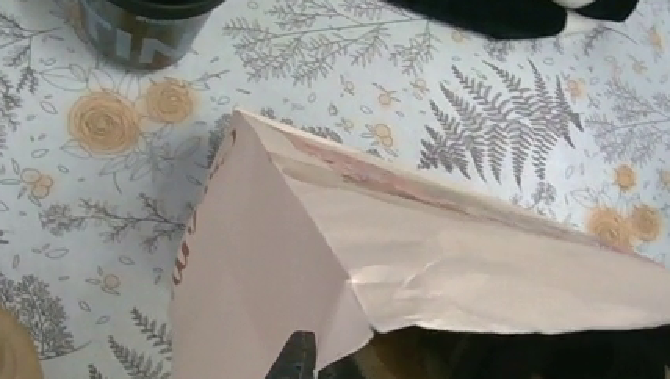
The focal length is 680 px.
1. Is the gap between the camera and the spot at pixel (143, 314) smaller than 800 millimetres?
Yes.
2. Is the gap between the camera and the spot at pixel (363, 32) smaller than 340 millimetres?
No.
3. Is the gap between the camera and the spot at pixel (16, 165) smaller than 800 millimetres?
Yes.
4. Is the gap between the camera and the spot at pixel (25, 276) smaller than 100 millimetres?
No.
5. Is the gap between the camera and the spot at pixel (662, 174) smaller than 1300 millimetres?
Yes.
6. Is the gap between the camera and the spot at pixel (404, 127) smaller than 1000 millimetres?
Yes.
